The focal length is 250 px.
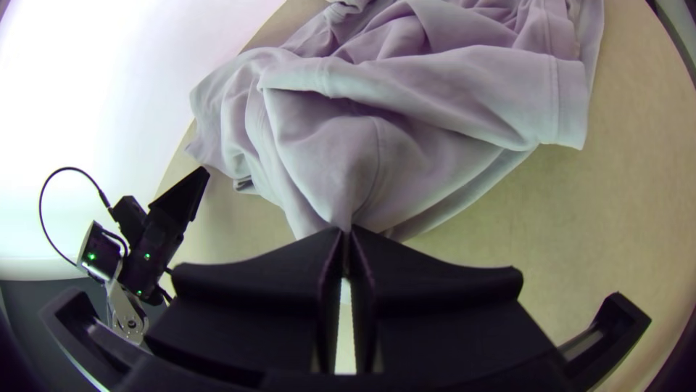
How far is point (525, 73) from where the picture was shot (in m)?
0.099

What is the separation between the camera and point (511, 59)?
10.2 cm

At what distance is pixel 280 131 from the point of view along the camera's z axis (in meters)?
0.133

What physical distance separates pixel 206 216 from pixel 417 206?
0.353 m

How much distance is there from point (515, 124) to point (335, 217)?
0.340 feet

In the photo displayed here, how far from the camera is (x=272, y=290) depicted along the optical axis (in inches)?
1.41

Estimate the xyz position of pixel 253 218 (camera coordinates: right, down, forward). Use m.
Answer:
(-0.114, 0.065, 0.284)

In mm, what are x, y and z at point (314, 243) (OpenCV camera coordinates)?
(-10, 25, 76)

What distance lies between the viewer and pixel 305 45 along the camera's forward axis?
0.213m

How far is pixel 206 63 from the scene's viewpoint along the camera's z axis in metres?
0.316

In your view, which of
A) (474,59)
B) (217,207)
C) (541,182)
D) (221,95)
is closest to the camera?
(474,59)

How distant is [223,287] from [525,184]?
0.598ft

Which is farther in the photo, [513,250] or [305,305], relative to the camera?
[513,250]

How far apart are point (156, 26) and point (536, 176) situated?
1.423 feet

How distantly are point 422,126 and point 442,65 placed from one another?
0.116 ft

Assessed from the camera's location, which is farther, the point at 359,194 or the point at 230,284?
the point at 359,194

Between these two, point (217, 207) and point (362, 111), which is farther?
point (217, 207)

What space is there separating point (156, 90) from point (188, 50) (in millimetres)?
91

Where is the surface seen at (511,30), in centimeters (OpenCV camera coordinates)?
(11.7, -9.7, 12.9)

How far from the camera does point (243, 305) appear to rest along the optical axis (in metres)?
0.036

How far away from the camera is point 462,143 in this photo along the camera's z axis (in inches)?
4.97

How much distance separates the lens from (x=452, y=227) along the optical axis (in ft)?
0.560

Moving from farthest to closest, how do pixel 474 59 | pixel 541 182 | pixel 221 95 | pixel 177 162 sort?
1. pixel 177 162
2. pixel 221 95
3. pixel 541 182
4. pixel 474 59
